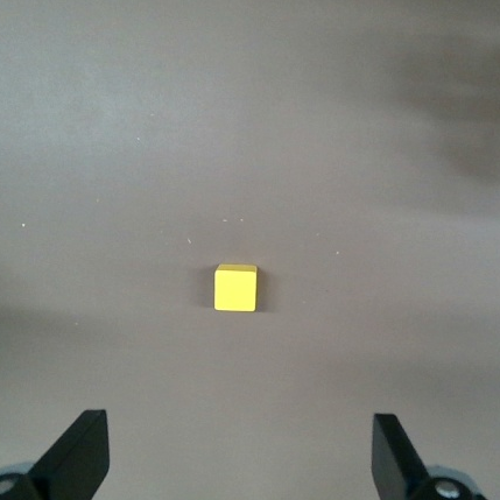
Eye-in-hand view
open gripper how much for the yellow block? (Unit: cm) Answer in JSON.
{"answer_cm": 5}
